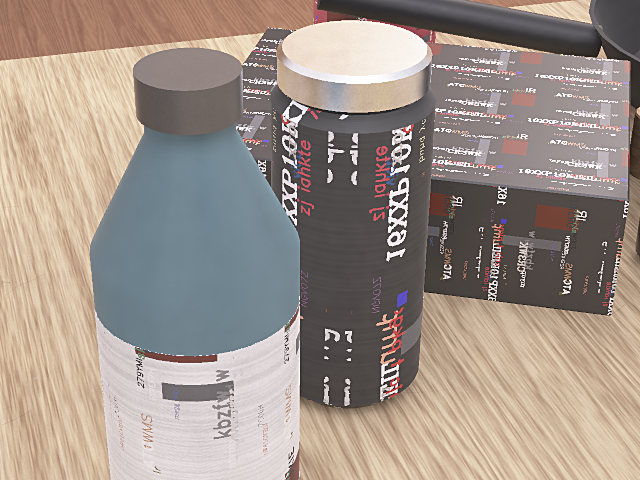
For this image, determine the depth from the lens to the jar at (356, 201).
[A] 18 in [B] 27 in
A
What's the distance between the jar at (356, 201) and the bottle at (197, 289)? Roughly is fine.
5 in
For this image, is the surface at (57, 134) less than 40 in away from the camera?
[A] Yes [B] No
A
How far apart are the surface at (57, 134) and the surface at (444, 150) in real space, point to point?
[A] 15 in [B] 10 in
B
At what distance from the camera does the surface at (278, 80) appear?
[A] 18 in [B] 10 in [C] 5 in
A
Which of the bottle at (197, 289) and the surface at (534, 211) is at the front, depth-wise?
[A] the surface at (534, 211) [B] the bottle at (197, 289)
B
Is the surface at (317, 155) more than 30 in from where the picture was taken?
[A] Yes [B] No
B
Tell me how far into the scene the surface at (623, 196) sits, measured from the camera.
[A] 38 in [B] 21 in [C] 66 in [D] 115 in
B
